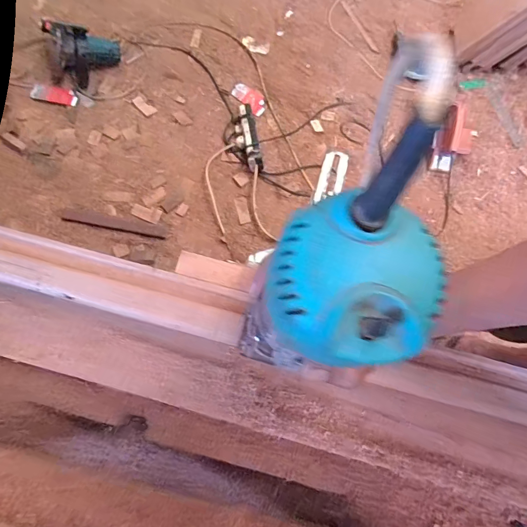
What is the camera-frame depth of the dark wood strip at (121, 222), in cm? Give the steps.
Edge pixels: (62, 212), (168, 232)
Actual size across the view ≈ 32.6 cm
Apparent size = √((168 - 62)² + (232 - 212)²) = 108 px
Focal length ≈ 390 px
Depth = focal length · actual size / apparent size = 390 · 32.6 / 108 = 117.7 cm
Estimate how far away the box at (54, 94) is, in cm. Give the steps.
Edge pixels: (31, 90), (78, 99)
Actual size across the view ≈ 17.7 cm
Apparent size = √((78 - 31)² + (99 - 90)²) = 48 px
Depth = focal length · actual size / apparent size = 390 · 17.7 / 48 = 143.8 cm
